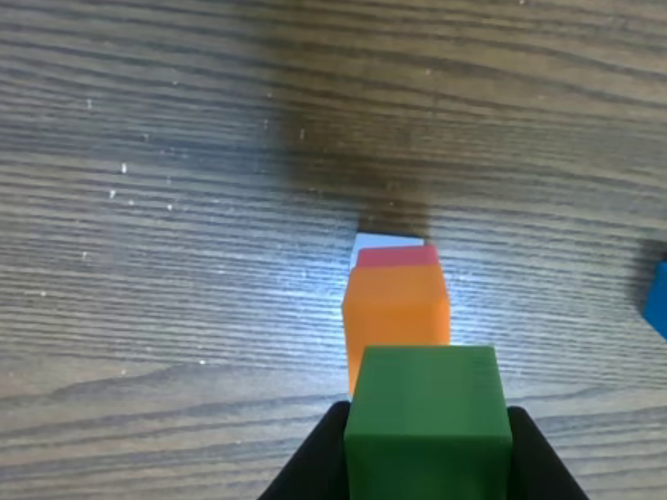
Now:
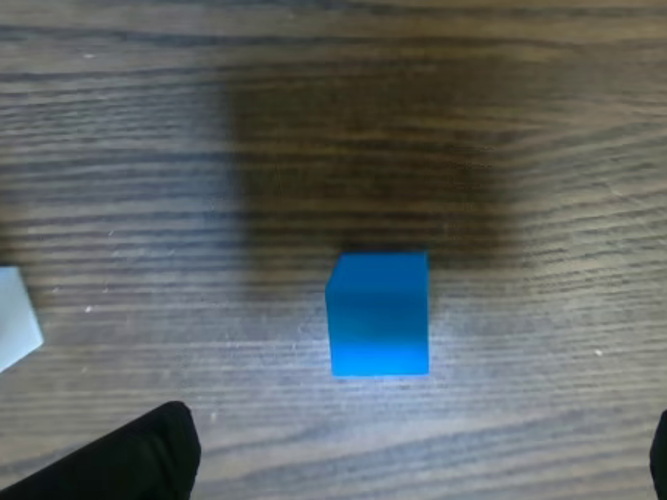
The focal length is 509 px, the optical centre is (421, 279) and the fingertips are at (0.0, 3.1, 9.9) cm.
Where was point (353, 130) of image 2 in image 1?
out of view
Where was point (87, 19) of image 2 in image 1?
[551, 73]
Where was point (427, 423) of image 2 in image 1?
out of view
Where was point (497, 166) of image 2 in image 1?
out of view
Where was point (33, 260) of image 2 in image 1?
[438, 236]
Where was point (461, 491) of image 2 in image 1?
out of view
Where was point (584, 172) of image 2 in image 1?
out of view
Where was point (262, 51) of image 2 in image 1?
[660, 113]
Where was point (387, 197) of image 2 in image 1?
out of view
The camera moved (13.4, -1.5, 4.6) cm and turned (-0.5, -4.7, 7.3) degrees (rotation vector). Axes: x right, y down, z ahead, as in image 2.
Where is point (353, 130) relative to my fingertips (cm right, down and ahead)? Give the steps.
In image 1: out of view, so can't triangulate
Depth ≈ 13.6 cm
Right of the camera = (x - centre x) × depth / focal length = (353 - 421) × 13.6 / 509 = -1.8 cm
Down from the camera = (y - centre y) × depth / focal length = (130 - 279) × 13.6 / 509 = -4.0 cm
Offset = (right, down, depth) - fingertips = (-1.8, -4.0, 13.6) - (0.0, 3.1, 9.9) = (-1.8, -7.1, 3.7) cm
Between the fingers? no
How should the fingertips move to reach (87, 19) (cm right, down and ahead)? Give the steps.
In image 1: (551, 73)
Lens distortion: small
Without the rotation = (551, 73) rotated by (0.5, 4.7, -7.3) degrees = (568, 45)
Shift in x = 568 - 87 = 481 px
Pixels from centre = 568 - 421 = 147 px
Depth = (focal length × move right - pixels from centre × move ahead) / shift = (509 × 13.4 - 147 × 4.6) / 481 = (6820.6 - 676.2) / 481 = 6144.4 / 481 = 12.8 cm
Right of the camera = (x - centre x) × depth / focal length = (87 - 421) × 12.8 / 509 = -8.4 cm
Down from the camera = (y - centre y) × depth / focal length = (19 - 279) × 12.8 / 509 = -6.5 cm
Offset = (right, down, depth) - fingertips = (-8.4, -6.5, 12.8) - (0.0, 3.1, 9.9) = (-8.4, -9.6, 2.9) cm
Between the fingers? no
